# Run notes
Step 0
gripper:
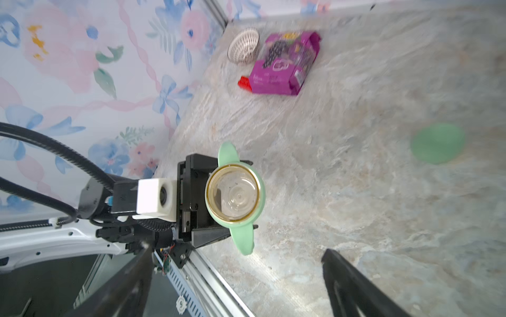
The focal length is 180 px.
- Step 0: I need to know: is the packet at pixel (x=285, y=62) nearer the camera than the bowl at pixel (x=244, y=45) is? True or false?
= true
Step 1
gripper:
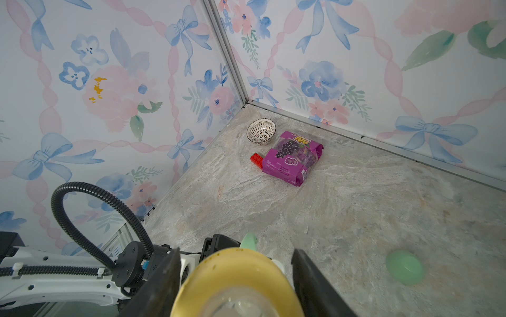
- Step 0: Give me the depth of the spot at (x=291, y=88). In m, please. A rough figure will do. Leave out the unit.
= 0.45
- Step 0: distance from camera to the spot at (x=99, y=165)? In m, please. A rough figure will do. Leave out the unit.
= 0.63
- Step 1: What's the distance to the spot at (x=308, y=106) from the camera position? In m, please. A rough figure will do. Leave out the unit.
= 0.69
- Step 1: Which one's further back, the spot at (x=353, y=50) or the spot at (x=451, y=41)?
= spot at (x=353, y=50)
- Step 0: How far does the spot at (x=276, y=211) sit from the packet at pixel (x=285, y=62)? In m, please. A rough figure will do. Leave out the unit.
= 0.34
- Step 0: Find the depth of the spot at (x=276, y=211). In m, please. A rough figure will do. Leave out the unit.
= 0.42
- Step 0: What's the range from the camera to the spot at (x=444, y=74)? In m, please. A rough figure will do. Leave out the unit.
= 0.33
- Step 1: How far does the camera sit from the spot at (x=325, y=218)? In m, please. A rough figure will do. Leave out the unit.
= 0.50
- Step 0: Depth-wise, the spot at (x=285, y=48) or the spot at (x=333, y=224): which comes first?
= spot at (x=333, y=224)
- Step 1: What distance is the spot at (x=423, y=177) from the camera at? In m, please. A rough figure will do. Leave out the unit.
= 0.47
